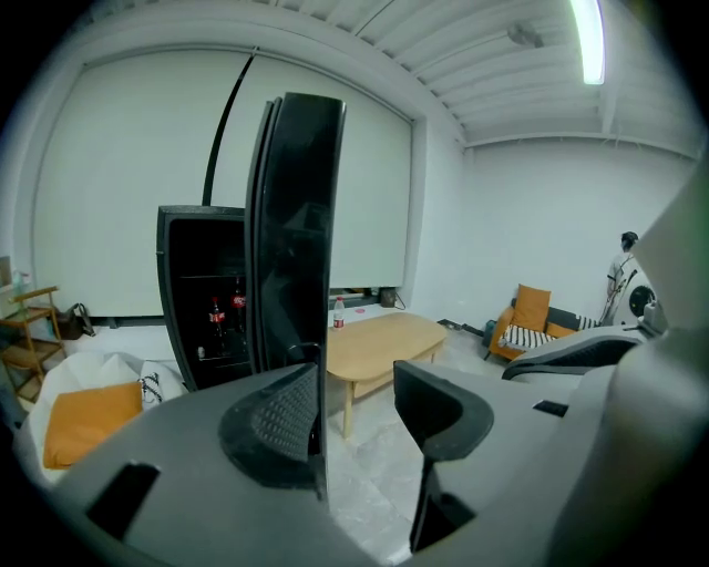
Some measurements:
Measured from the camera, point x=487, y=249 is 1.798 meters away.
Looking through the camera, point x=361, y=129 is about 1.151 meters away.
The photo places point x=452, y=177 at a depth of 1.701 meters.
Seen from the camera, point x=353, y=158 lies at a depth of 1.186 meters.
The photo places point x=398, y=151 at a depth of 1.395 meters.
Comparing point x=357, y=146 with point x=227, y=188, the object at greater depth is point x=357, y=146.
